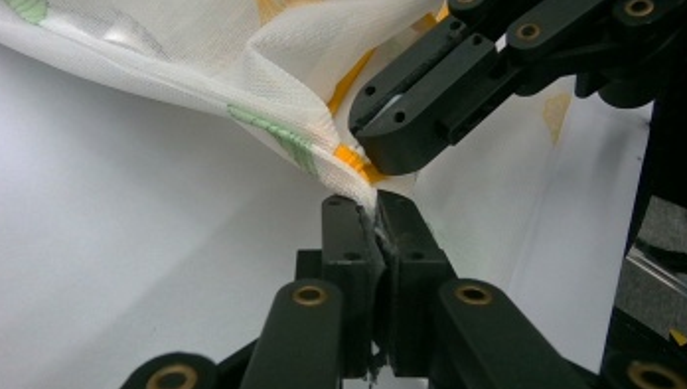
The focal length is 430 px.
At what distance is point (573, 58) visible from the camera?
0.413ft

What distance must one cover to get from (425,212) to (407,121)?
6.1cm

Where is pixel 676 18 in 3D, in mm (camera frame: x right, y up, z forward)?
(90, 48, 119)

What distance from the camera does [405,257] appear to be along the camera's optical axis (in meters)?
0.077

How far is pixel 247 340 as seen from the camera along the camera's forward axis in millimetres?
131

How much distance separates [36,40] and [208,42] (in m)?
0.058

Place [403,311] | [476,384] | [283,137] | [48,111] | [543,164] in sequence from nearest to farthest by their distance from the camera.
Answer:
[476,384], [403,311], [283,137], [48,111], [543,164]

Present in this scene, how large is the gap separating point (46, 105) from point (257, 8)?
0.290ft

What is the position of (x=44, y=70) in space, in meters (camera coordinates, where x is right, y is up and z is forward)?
(-0.119, 0.049, 0.165)

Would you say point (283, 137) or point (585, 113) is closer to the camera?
point (283, 137)

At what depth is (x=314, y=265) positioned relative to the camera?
3.47 inches

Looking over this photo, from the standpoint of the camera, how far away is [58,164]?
0.145 metres

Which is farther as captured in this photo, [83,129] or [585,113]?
[585,113]

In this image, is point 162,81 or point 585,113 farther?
point 585,113

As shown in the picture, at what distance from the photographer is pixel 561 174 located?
0.219 metres

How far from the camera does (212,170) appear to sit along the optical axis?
163 mm

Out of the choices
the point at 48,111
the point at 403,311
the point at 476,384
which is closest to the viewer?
the point at 476,384

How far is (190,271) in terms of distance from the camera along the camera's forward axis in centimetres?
13.8

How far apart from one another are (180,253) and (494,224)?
129 millimetres

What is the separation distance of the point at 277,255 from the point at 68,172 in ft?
0.254

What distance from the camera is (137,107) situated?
16.9 cm

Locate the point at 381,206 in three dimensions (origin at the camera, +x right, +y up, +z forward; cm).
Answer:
(0.9, -0.3, 10.0)
